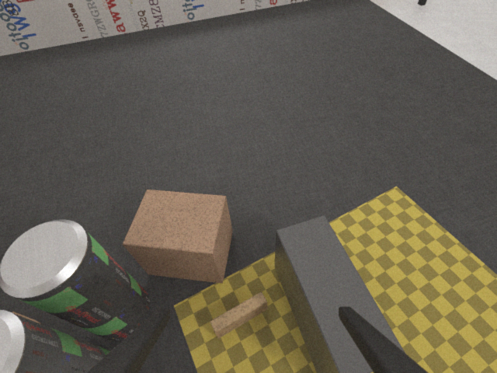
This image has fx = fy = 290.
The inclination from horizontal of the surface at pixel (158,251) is 88°.
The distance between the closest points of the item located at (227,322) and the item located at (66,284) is 6.6 cm.
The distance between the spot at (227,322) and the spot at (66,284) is 13.3 cm.
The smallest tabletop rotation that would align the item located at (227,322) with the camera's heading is 65°.
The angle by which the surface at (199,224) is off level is 0°.
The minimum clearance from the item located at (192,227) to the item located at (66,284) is 1.4 cm.
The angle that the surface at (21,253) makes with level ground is 0°.
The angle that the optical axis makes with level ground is 52°.
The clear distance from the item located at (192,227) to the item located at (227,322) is 3.4 cm.
